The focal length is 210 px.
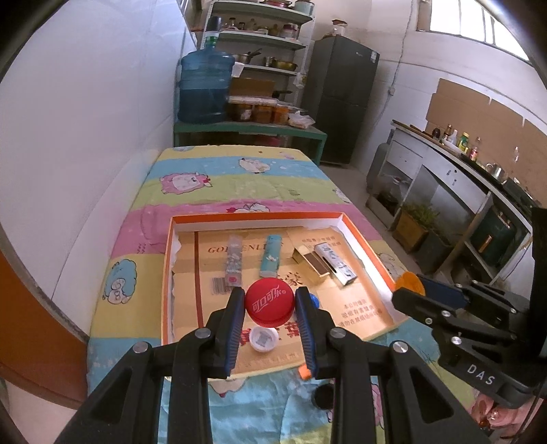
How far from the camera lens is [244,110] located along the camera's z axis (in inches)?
36.27

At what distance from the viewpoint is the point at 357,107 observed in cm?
175.4

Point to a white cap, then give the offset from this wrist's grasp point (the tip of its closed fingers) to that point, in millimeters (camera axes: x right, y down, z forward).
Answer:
(262, 338), offset (-8, 73, 77)

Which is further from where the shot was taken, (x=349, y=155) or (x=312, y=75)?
(x=349, y=155)

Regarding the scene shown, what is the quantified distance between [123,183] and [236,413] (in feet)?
1.31

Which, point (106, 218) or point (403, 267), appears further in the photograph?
point (403, 267)

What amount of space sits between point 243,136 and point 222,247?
158.2 cm

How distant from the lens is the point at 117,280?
0.729 feet

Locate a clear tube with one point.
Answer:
[233,260]

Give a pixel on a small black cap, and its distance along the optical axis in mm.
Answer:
(324, 396), 157 mm

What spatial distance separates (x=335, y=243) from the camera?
13.84 inches

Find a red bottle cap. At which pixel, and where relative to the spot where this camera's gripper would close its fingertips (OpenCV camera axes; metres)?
[270, 302], offset (0.000, 0.002, -0.013)

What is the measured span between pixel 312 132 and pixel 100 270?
111.0 centimetres

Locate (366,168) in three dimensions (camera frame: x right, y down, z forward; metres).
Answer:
(1.086, -0.793, 2.111)

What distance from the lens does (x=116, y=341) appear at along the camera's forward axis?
166 mm

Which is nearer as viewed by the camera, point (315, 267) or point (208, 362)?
point (208, 362)

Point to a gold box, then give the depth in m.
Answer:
(311, 265), 0.275 m

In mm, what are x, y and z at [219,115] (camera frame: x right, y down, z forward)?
(-251, -604, 883)

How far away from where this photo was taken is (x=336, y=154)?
6.952ft

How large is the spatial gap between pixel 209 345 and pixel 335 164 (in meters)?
2.47

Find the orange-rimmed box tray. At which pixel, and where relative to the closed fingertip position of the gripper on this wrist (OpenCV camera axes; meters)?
[253,216], offset (-0.026, -0.070, 0.198)

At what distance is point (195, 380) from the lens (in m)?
0.05

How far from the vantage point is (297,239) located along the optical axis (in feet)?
1.12
